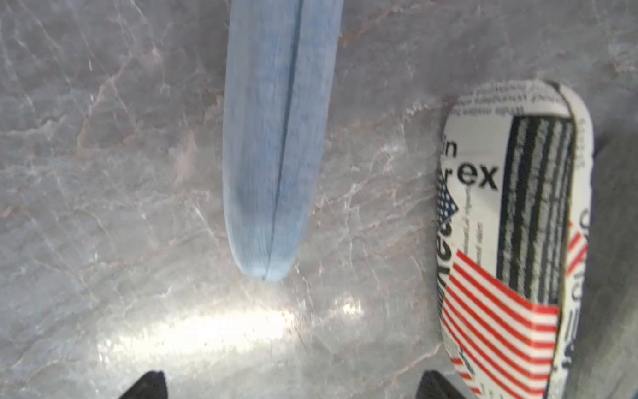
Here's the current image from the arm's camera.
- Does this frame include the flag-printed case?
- Yes.
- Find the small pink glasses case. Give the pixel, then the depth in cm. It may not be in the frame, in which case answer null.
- null
